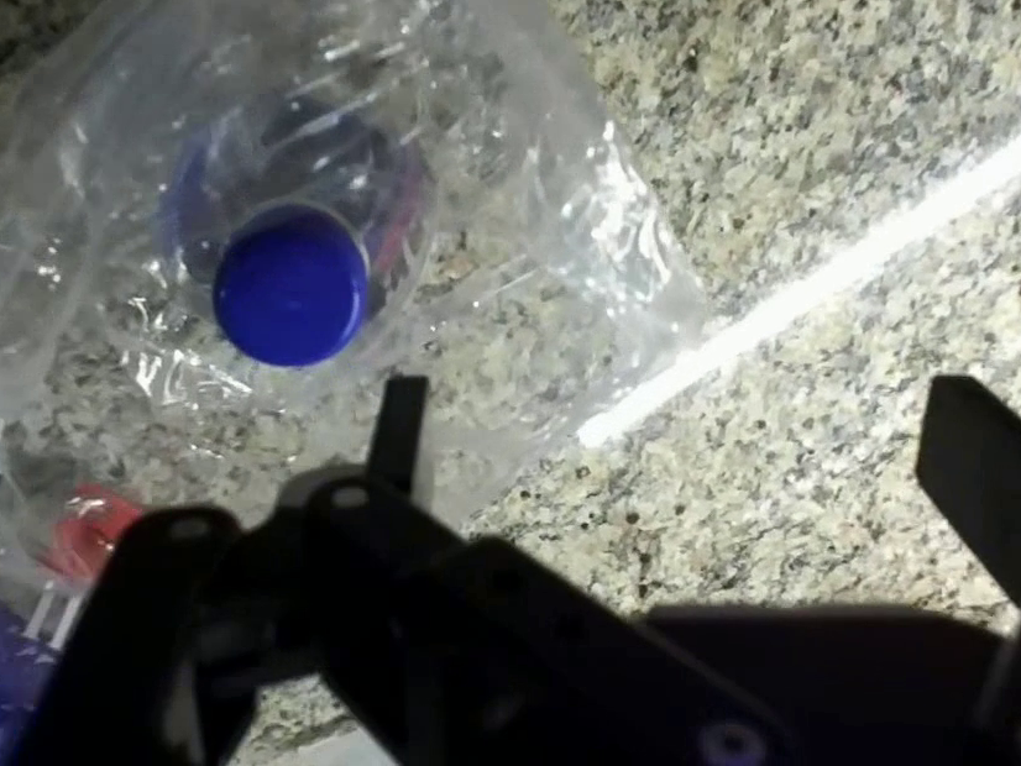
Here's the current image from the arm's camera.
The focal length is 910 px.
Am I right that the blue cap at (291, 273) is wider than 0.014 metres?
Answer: yes
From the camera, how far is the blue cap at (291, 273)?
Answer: Roughly 0.180 metres from the viewpoint.
